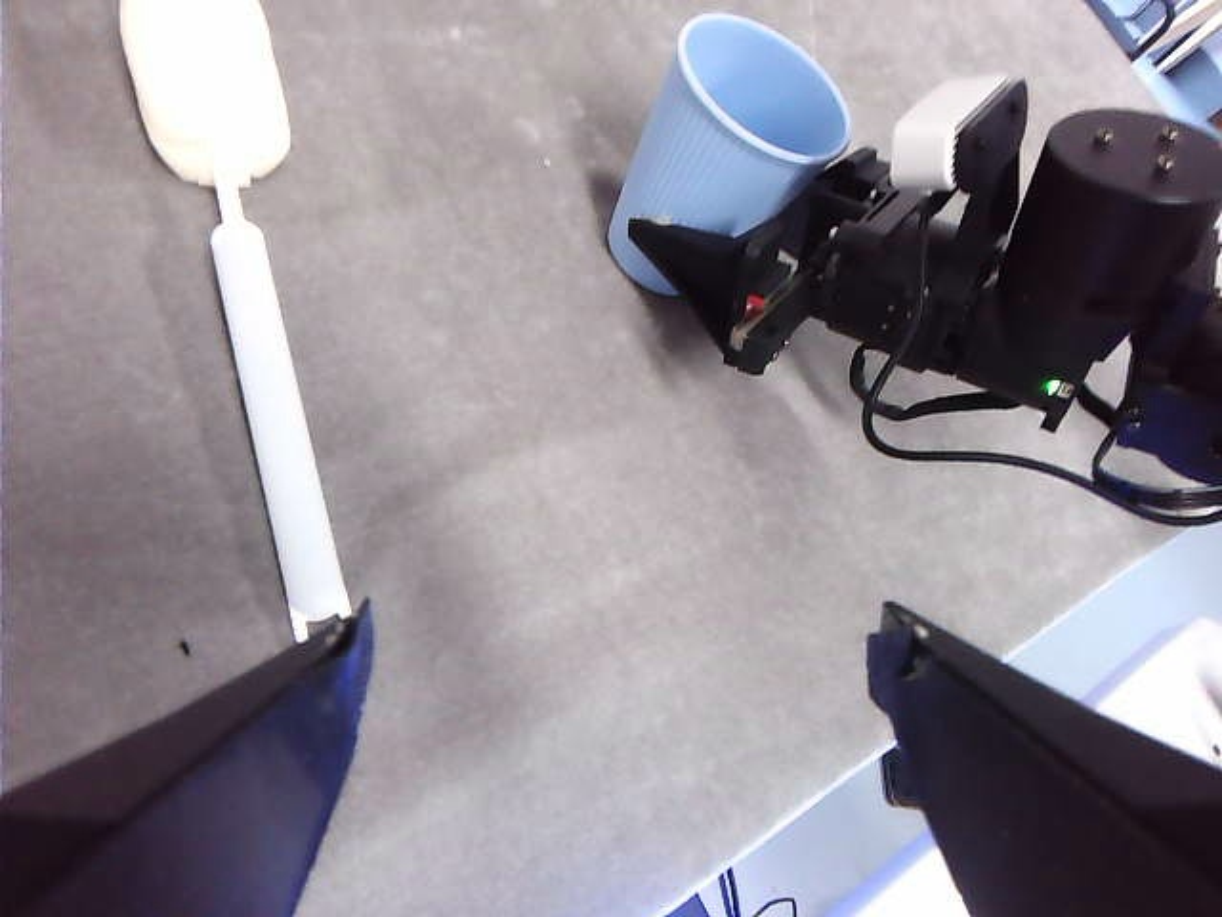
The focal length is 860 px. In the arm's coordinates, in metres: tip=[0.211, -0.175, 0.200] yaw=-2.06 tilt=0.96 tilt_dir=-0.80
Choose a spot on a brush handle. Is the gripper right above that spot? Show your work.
Brush handle: pixel (298, 516)
Going straight down, the gripper lands at: (395, 822)
Offset right in the picture ≈ -0.048 m
Offset up in the picture ≈ 0.092 m
Picture right, in the arm's axes = (cos(yaw), sin(yaw)) = (cos(-2.06), sin(-2.06)) = (-0.470, -0.883)
Picture up, in the arm's axes = (-sin(yaw), cos(yaw)) = (0.883, -0.470)
Move = offset right × picture right + offset up × picture up = -0.048 × (-0.470, -0.883) + 0.092 × (0.883, -0.470) = (0.104, -0.001) m
Goal = tip + move = (0.211, -0.175) + (0.104, -0.001) = (0.315, -0.176) m
Length of the move = √(0.104² + (-0.001)²) = 0.104 m
Lined up (within 0.02 m)? 0.104 ≥ 0.02, so no
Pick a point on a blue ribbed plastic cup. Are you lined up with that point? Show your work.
Blue ribbed plastic cup: pixel (711, 142)
Going straight down, the gripper lands at: (395, 822)
Offset right in the picture ≈ 0.073 m
Offset up in the picture ≈ 0.239 m
Picture right, in the arm's axes = (cos(yaw), sin(yaw)) = (cos(-2.06), sin(-2.06)) = (-0.470, -0.883)
Picture up, in the arm's axes = (-sin(yaw), cos(yaw)) = (0.883, -0.470)
Move = offset right × picture right + offset up × picture up = 0.073 × (-0.470, -0.883) + 0.239 × (0.883, -0.470) = (0.177, -0.177) m
Goal = tip + move = (0.211, -0.175) + (0.177, -0.177) = (0.388, -0.352) m
Length of the move = √(0.177² + (-0.177)²) = 0.250 m
Lined up (within 0.02 m)? 0.250 ≥ 0.02, so no
